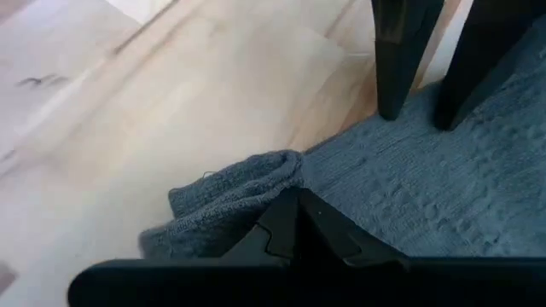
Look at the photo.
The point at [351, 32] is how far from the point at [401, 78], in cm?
4.3 centimetres
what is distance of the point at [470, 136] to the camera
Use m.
0.155 metres
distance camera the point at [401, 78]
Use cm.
13.7 centimetres
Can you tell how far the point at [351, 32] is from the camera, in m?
0.158 metres
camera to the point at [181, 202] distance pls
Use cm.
10.6 centimetres
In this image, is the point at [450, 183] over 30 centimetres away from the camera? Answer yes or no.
no
